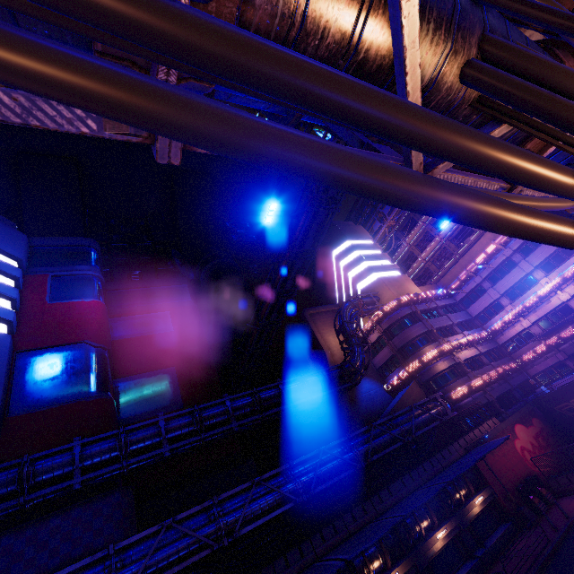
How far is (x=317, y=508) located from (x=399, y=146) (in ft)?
70.2

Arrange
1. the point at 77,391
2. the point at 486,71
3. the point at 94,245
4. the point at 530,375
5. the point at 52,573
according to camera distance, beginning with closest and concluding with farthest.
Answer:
the point at 486,71, the point at 52,573, the point at 77,391, the point at 94,245, the point at 530,375

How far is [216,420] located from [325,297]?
102ft

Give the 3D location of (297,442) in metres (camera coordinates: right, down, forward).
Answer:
(1.44, 21.67, 39.97)

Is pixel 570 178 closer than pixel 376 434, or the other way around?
pixel 570 178

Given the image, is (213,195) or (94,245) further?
(213,195)

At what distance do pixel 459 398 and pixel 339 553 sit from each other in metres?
23.0

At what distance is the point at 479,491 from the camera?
77.6ft

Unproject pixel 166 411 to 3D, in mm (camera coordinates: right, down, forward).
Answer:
(-12964, 13350, 30844)

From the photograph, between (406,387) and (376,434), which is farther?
(406,387)

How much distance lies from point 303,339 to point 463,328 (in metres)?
22.8

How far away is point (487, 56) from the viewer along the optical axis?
270 cm

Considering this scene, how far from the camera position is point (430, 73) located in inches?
101

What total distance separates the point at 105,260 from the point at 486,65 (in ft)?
213

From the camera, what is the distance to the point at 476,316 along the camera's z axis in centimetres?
4100

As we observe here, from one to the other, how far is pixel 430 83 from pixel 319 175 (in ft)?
8.70

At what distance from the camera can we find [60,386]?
2244 centimetres

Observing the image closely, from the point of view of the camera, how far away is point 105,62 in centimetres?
69

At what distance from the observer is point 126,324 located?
3634 centimetres

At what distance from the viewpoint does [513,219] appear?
109 cm

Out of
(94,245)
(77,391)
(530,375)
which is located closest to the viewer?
(77,391)

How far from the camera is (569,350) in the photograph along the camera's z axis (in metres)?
32.5

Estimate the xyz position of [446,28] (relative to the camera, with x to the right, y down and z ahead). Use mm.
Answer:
(1337, -2173, 2410)
